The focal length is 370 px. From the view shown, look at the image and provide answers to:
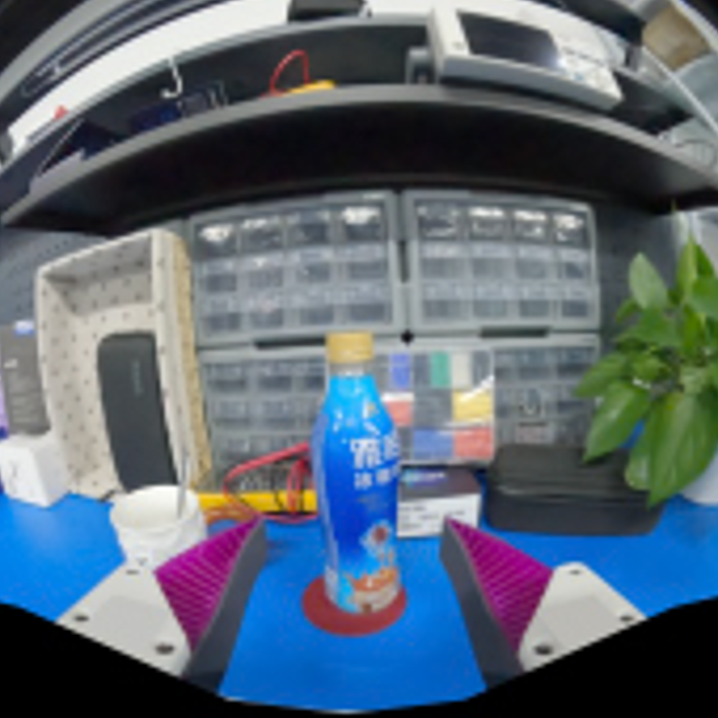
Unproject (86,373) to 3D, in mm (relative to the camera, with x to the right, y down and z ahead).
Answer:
(-437, 18, 474)

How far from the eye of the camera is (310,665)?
196 mm

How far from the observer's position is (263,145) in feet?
1.30

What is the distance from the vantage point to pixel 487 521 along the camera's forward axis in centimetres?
35.6

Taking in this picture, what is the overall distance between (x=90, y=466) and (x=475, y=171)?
0.79 metres

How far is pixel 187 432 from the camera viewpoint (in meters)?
0.42

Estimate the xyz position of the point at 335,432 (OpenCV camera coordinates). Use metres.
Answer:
(-0.014, 0.045, 0.224)

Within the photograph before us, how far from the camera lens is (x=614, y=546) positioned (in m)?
0.27

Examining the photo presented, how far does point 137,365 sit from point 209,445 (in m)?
0.16

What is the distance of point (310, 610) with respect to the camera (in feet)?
0.83

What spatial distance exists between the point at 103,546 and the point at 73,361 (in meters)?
0.31

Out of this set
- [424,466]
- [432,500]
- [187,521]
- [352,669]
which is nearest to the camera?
[352,669]

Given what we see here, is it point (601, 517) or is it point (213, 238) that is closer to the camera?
point (601, 517)

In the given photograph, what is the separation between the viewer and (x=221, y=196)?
570mm

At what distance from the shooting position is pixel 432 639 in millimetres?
215

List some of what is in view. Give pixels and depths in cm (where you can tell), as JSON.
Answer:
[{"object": "upright bottle", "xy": [361, 475], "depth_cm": 22.2}, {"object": "blue counter", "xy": [2, 551]}, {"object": "plant", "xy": [703, 373]}]

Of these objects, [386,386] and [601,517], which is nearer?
[601,517]

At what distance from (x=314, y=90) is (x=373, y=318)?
283 mm
